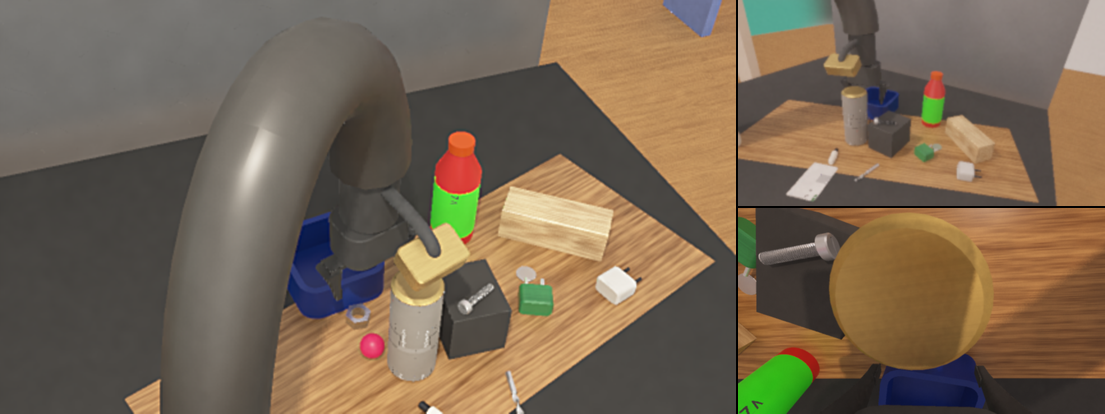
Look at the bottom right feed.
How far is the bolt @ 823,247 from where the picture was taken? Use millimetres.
101 millimetres
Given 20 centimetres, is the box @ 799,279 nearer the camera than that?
yes
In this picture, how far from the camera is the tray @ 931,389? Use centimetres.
23.8 centimetres
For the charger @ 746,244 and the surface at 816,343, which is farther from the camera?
the surface at 816,343
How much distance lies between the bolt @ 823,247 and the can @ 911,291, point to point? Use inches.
3.0 inches
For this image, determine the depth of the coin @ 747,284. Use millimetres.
199 millimetres
